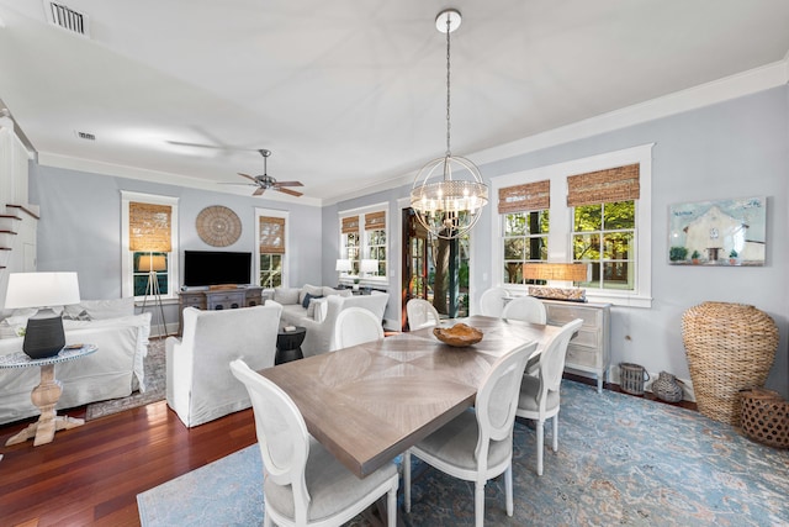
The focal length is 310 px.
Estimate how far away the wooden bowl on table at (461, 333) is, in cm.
213.7
